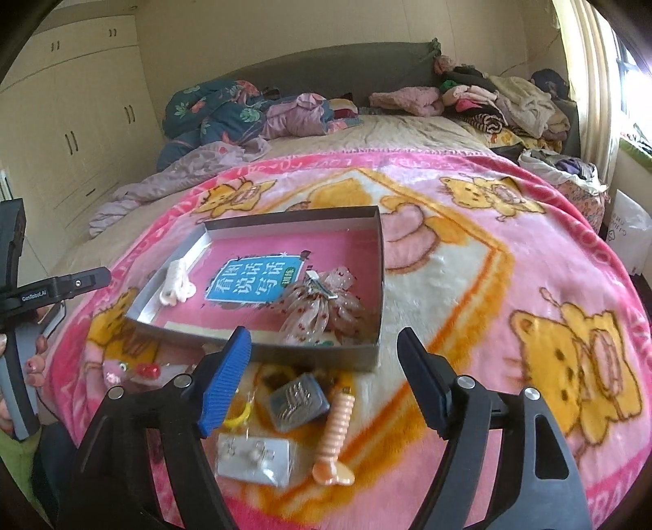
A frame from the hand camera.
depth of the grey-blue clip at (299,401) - 6.5 in.
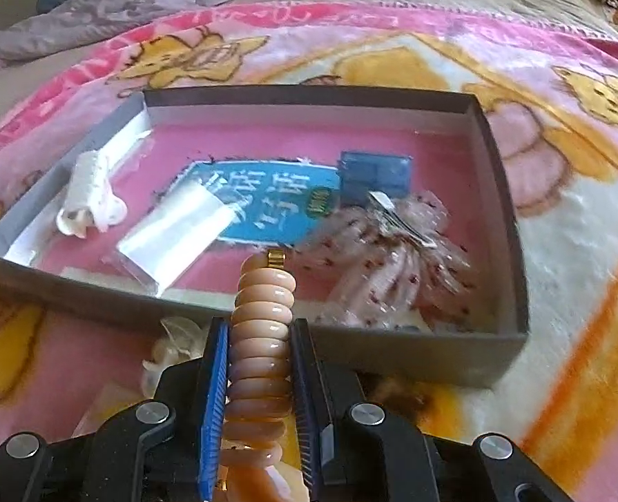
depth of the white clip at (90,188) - 9.5 in.
